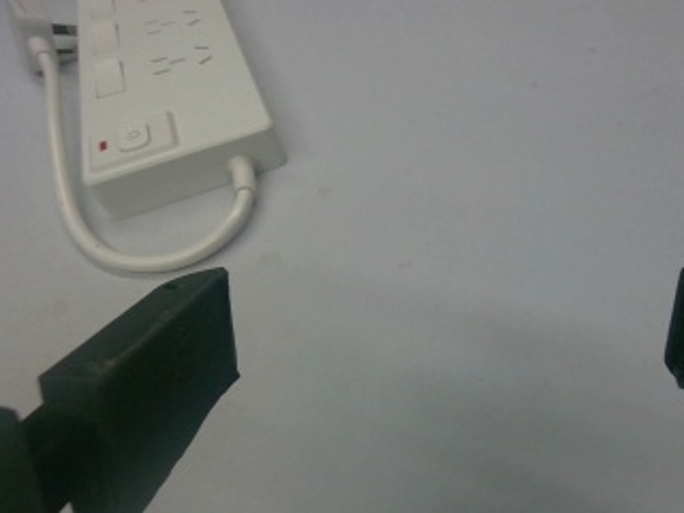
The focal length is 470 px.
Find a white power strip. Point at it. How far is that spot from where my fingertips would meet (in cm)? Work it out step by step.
Where the fingertips would meet: pixel (442, 283), depth ≈ 11.2 cm
White power strip: pixel (174, 112), depth ≈ 22.4 cm
Forward = object depth − fingertip depth = 22.4 − 11.2 = 11.2 cm
Right of the fingertips ≈ -12.1 cm
Down from the fingertips ≈ -7.6 cm
Distance = √(forward² + right² + down²) = √(11.2² + (-12.1)² + (-7.6)²) = 18.2 cm
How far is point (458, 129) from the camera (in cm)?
24.5
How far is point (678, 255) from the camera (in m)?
0.193
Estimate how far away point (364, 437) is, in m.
0.158
